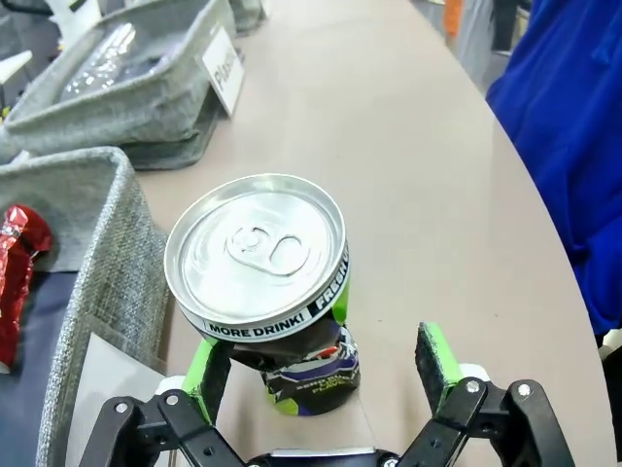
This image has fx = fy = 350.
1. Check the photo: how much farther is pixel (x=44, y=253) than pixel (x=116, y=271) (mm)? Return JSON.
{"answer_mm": 81}
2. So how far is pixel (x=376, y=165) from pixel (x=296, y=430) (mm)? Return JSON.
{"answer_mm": 233}
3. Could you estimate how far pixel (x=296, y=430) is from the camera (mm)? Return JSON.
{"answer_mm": 178}
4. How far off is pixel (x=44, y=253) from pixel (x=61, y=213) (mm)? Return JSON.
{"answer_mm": 41}
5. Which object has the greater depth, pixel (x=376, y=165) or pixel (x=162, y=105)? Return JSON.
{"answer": "pixel (x=376, y=165)"}
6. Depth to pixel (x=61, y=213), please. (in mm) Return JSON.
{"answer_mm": 235}
